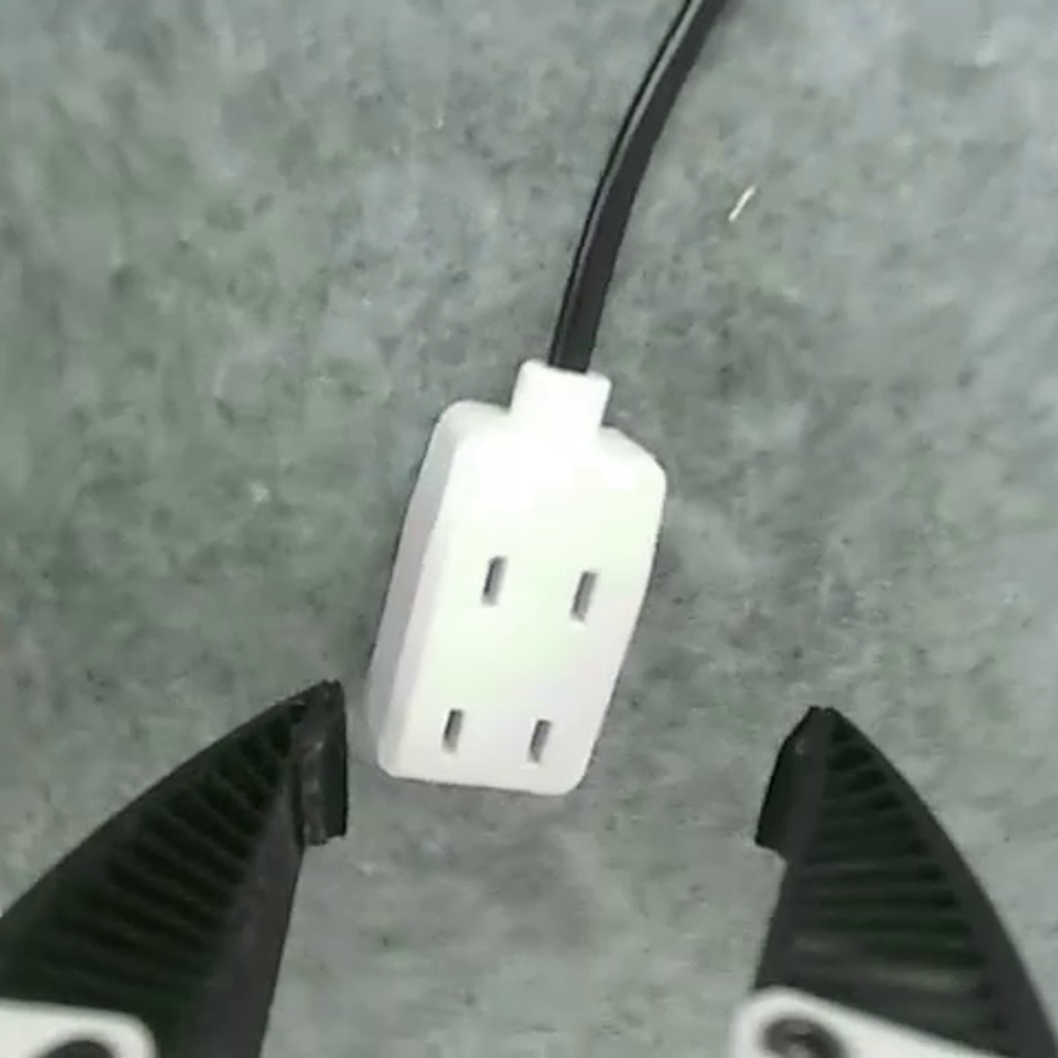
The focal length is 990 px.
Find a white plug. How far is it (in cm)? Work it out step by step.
Location: (530, 534)
Edges: (471, 786), (568, 370)
Span in the image = sqrt((568 - 471)^2 + (786 - 370)^2) = 427 px
True span ≈ 5.8 cm
Depth = focal length * true span / span in the image = 990 * 5.8 / 427 = 13.4 cm
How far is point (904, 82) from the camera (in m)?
0.12
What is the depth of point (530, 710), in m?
0.13
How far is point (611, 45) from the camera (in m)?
0.11
